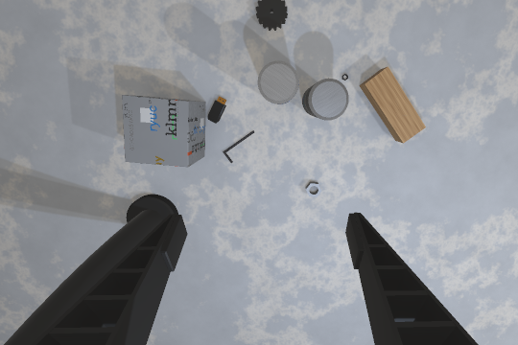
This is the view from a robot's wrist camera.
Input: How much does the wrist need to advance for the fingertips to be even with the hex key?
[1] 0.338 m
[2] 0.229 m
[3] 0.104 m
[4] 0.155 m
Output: [1] 0.338 m
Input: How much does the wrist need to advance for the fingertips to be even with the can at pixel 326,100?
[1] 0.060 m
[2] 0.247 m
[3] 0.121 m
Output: [2] 0.247 m
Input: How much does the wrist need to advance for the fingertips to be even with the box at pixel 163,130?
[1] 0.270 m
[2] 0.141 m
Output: [1] 0.270 m
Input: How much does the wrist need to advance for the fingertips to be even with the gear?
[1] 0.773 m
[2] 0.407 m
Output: [2] 0.407 m
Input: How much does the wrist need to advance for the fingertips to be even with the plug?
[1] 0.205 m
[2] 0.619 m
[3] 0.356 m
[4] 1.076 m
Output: [3] 0.356 m
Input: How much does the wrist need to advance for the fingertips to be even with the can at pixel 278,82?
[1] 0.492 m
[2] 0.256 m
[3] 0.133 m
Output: [2] 0.256 m
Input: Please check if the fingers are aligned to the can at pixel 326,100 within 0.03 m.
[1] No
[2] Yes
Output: [1] No
